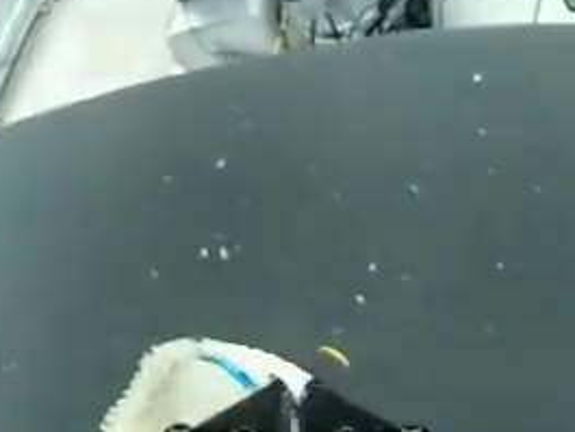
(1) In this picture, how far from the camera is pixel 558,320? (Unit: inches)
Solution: About 5.8 in.
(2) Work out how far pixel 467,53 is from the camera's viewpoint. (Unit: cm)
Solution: About 20.0 cm.
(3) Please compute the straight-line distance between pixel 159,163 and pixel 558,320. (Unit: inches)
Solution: About 7.6 in.
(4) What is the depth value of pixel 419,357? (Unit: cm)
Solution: About 15.8 cm.
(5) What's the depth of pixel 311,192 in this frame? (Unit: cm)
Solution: About 19.5 cm.
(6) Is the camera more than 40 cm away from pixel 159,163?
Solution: No.
